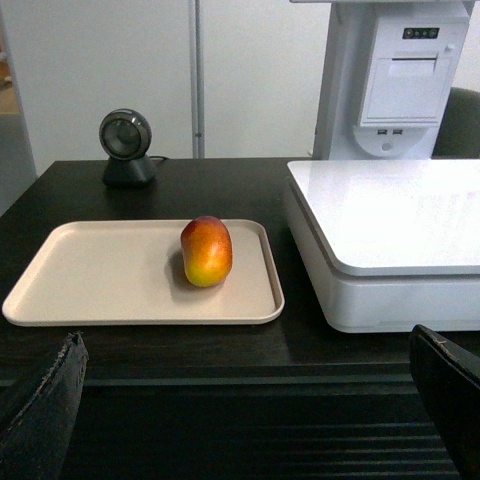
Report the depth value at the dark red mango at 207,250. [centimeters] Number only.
44.7
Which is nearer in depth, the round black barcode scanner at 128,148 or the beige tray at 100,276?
beige tray
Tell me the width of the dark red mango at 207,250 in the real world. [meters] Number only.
0.058
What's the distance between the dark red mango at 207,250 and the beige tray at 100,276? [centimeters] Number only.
14.0
